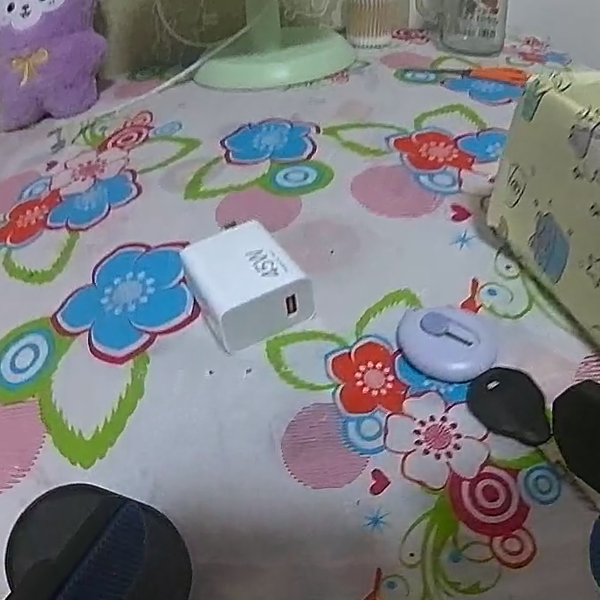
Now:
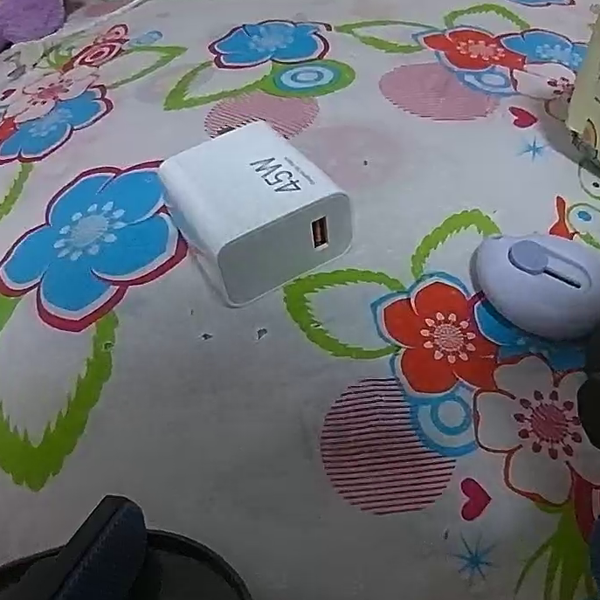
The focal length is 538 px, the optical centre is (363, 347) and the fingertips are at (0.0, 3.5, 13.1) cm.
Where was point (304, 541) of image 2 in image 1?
[264, 503]
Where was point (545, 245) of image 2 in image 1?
[449, 316]
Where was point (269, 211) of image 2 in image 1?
[256, 289]
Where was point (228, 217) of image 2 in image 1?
[229, 292]
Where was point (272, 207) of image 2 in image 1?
[258, 286]
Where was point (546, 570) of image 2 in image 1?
[424, 530]
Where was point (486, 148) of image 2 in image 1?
[425, 240]
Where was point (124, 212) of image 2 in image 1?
[154, 280]
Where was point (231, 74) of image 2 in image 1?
[237, 170]
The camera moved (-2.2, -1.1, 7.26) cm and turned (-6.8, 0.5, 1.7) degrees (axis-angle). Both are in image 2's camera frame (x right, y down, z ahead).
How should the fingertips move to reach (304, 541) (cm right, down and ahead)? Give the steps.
In image 1: (264, 503)
Lens distortion: small
With the camera's turn undone = (264, 503) rotated by (6.8, -0.5, -1.7) degrees = (265, 439)
Disparity in y = 439 - 541 = -102 px
Pixels from centre = 439 - 347 = 92 px
Depth = (focal length × move down - pixels from centre × move ahead) / disparity = (538 × (-1.1) - 92 × 7.26) / (-102) = (-591.8 - 667.92) / (-102) = -1259.72 / (-102) = 12.4 cm
Right of the camera ≈ -1.4 cm
Down from the camera ≈ 4.7 cm
From the fingertips = (right, down, depth) - fingertips = (-1.4, 4.7, 12.4) - (0.0, 3.5, 13.1) = (-1.4, 1.2, -0.7) cm
If I closed now, would that point be between the fingertips? maybe
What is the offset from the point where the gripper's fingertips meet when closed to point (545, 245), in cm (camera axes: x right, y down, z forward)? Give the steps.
In image 1: (449, 316)
Lens distortion: too large to triangulate
Depth by eye ≈ 16.0 cm
Right of the camera ≈ 5.7 cm
Down from the camera ≈ -3.2 cm
From the fingertips = (right, down, depth) - fingertips = (5.7, -3.2, 16.0) - (0.0, 3.5, 13.1) = (5.7, -6.7, 2.9) cm
If I closed now, would that point be between the fingertips? no
